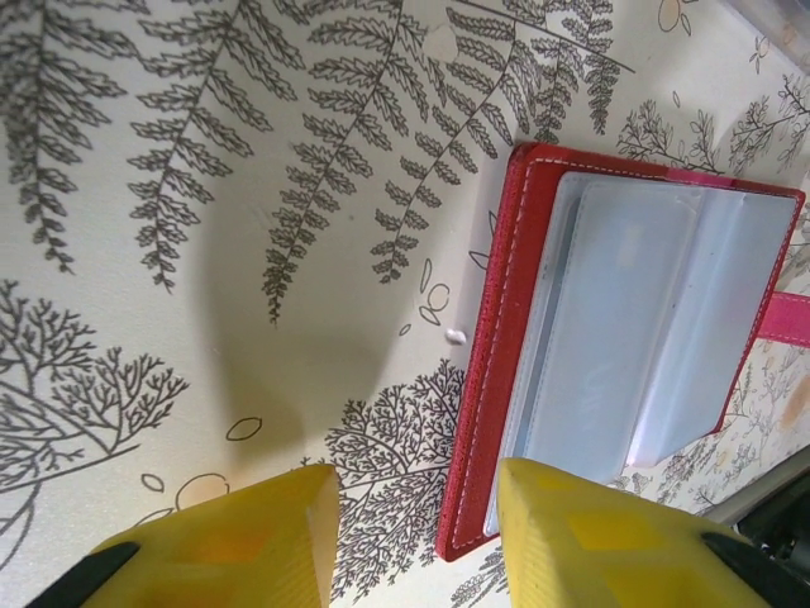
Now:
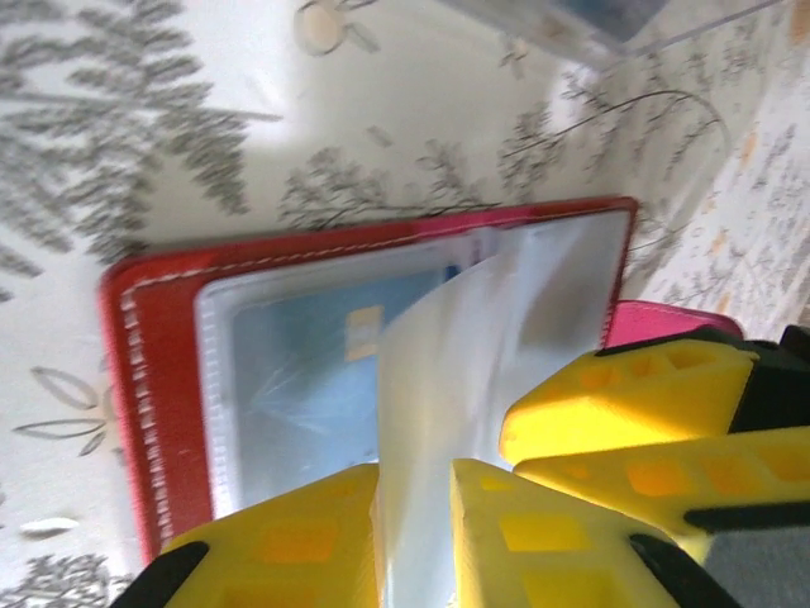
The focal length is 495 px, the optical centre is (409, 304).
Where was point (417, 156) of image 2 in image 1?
[690, 120]
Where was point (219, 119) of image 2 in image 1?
[610, 65]
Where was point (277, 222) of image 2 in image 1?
[615, 146]
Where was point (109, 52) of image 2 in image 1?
[581, 9]
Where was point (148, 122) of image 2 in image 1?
[582, 58]
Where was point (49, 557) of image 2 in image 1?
[448, 362]
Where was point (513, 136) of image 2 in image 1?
[744, 119]
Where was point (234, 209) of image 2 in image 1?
[599, 130]
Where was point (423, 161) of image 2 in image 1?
[692, 125]
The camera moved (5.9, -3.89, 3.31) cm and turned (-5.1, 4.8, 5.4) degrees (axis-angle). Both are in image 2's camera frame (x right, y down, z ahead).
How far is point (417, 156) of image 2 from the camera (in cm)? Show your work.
Same point in image 1: (690, 120)
Lens distortion: small
Corrected for the turn = (690, 120) rotated by (5.1, -4.8, -5.4) degrees = (627, 53)
Parallax in x = 627 - 417 = 210 px
Pixels from centre = 627 - 409 = 218 px
Depth = (focal length × move right - pixels from centre × move ahead) / parallax = (495 × 5.9 - 218 × 3.31) / 210 = (2920.5 - 721.58) / 210 = 2198.92 / 210 = 10.5 cm
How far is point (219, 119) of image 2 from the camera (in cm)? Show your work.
Same point in image 1: (610, 65)
Lens distortion: small
Corrected for the turn = (610, 65) rotated by (5.1, -4.8, -5.4) degrees = (546, -1)
Parallax in x = 546 - 219 = 327 px
Pixels from centre = 546 - 409 = 137 px
Depth = (focal length × move right - pixels from centre × move ahead) / parallax = (495 × 5.9 - 137 × 3.31) / 327 = (2920.5 - 453.47) / 327 = 2467.03 / 327 = 7.5 cm
